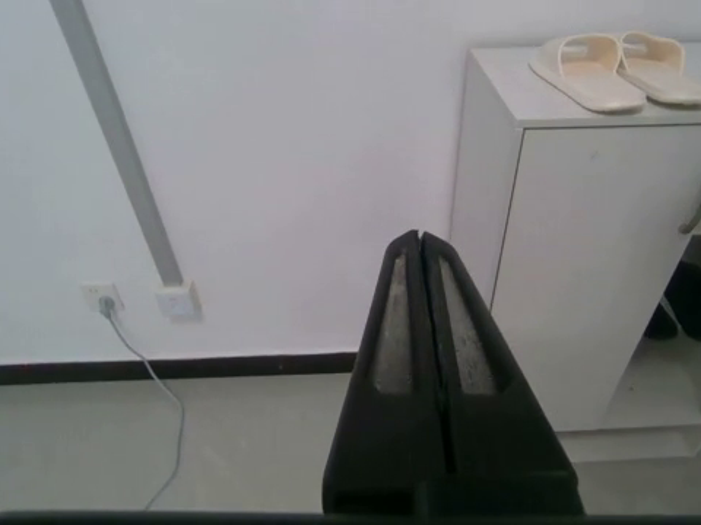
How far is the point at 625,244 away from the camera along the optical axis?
0.560 metres

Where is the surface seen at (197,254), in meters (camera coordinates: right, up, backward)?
(-0.280, 0.014, -0.903)

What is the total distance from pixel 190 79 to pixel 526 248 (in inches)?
20.69

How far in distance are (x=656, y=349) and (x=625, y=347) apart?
1.188 ft

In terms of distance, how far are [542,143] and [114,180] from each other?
66.8 cm

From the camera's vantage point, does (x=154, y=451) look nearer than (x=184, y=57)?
No

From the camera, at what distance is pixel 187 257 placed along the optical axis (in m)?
0.908

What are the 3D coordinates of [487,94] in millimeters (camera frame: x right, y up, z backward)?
(166, 205, -577)

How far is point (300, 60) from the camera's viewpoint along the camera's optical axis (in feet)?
2.274

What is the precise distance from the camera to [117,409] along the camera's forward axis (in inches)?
42.42

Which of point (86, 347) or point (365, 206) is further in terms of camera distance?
point (86, 347)

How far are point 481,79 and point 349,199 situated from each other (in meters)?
0.311

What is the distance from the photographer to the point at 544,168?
49.2 cm

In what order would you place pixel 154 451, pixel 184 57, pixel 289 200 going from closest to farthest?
pixel 184 57 → pixel 289 200 → pixel 154 451

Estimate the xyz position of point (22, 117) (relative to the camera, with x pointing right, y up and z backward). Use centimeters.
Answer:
(-49.0, 21.8, -75.0)

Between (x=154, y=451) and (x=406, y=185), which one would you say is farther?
(x=154, y=451)

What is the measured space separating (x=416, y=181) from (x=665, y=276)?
397 mm

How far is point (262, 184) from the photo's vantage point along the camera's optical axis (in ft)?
2.673

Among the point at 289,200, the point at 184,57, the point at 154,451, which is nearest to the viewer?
the point at 184,57

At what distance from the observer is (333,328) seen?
3.388ft

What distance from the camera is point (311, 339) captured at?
3.448ft

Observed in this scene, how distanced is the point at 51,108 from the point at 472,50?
0.620 meters

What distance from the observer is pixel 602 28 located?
667 millimetres
